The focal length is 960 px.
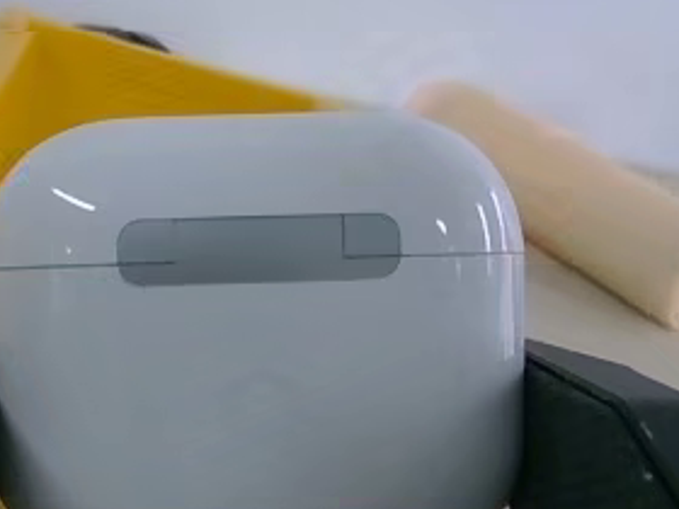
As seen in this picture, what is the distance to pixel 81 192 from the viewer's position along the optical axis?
8.6 centimetres

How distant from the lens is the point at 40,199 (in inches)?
3.37

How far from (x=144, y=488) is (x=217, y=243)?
0.024 meters

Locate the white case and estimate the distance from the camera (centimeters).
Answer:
(258, 342), 8.7 centimeters

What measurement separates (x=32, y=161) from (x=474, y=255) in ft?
0.137

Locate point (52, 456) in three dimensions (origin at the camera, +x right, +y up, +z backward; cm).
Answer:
(-2.6, -1.9, -8.5)

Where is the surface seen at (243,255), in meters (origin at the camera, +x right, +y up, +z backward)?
(-0.009, 0.000, -0.087)

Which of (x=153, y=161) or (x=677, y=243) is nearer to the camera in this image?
(x=153, y=161)

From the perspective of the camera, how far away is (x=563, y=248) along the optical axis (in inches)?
21.69

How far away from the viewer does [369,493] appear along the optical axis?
0.290 feet

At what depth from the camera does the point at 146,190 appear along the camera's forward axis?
0.285 ft

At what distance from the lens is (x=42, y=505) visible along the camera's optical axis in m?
0.085

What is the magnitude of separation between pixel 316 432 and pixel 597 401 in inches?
0.95

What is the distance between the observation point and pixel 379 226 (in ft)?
0.292

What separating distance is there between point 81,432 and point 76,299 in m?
0.012

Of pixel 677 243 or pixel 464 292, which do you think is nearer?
pixel 464 292

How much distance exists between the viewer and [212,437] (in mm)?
86
